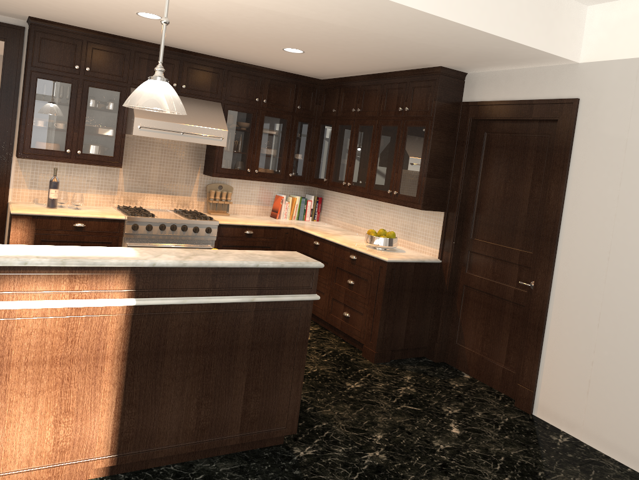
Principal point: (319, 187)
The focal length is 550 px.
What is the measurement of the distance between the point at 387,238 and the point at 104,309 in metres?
2.99

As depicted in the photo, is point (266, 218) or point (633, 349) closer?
point (633, 349)

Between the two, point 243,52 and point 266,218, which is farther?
point 266,218

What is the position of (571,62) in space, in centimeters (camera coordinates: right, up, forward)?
(183, 91, 400)

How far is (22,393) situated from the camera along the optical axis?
2.40 m

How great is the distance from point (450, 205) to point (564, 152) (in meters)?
1.18

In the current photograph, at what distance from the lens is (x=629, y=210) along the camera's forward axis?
11.8 feet

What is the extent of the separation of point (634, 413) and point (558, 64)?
2.43 meters

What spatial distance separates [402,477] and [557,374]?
1561 millimetres

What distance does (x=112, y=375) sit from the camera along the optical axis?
2591 millimetres

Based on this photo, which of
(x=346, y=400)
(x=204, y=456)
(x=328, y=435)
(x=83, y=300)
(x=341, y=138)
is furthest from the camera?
(x=341, y=138)

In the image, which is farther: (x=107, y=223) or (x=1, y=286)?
(x=107, y=223)

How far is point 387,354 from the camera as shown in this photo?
477 cm

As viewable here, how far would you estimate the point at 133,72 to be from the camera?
5359 mm

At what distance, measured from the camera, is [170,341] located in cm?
272

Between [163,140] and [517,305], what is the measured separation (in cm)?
384

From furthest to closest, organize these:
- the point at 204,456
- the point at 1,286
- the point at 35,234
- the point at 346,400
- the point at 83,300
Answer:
the point at 35,234 → the point at 346,400 → the point at 204,456 → the point at 83,300 → the point at 1,286

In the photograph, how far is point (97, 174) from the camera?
5.57 m

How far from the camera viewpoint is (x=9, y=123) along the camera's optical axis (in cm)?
512

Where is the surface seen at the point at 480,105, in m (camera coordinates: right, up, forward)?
(1.39, 0.71, 4.73)

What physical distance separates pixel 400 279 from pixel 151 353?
2.59 meters

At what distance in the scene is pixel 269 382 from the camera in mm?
3034

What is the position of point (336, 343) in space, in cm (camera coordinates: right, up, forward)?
(15, -144, 510)
